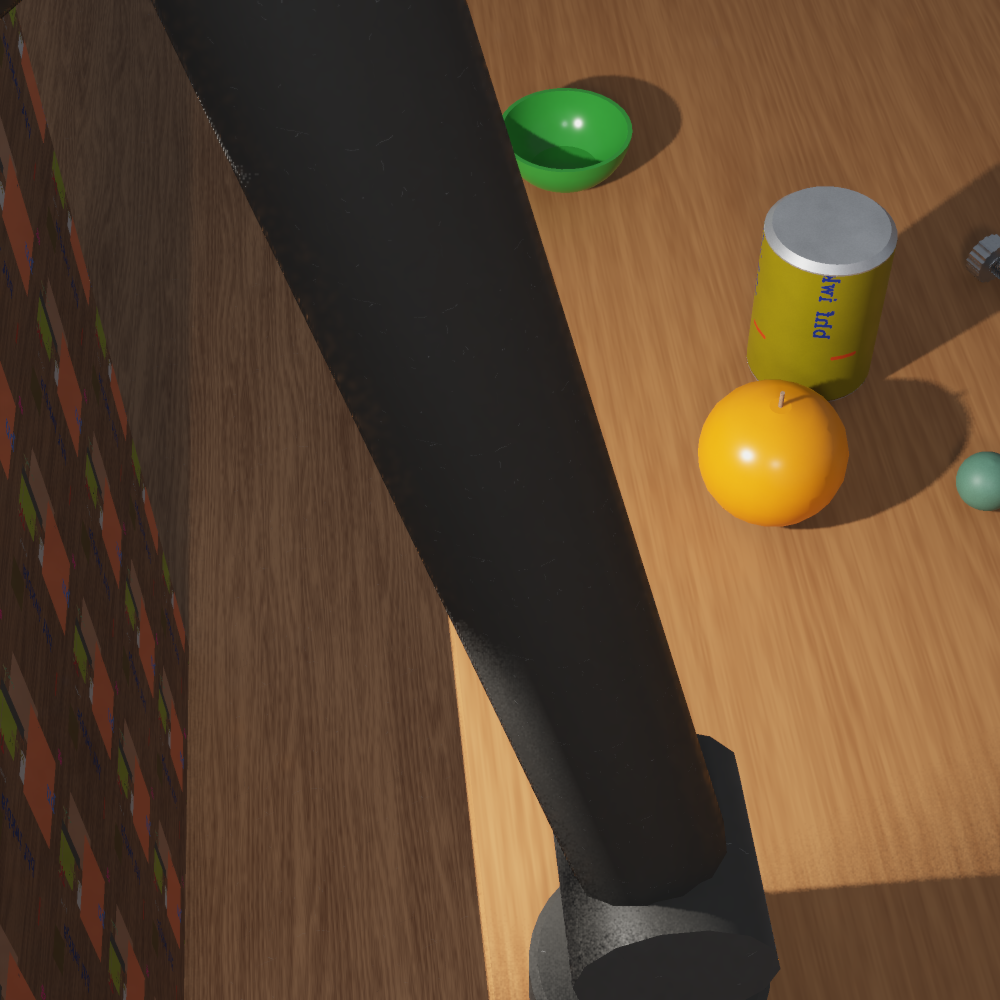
* **the ball at (980, 481) distance from lens:** 93.1 centimetres
* **camera range to the bowl at (567, 138):** 116.0 centimetres
* **depth reading for the can at (820, 289):** 93.4 centimetres
* **sensor-to-surface at (165, 526) distance:** 211.3 centimetres
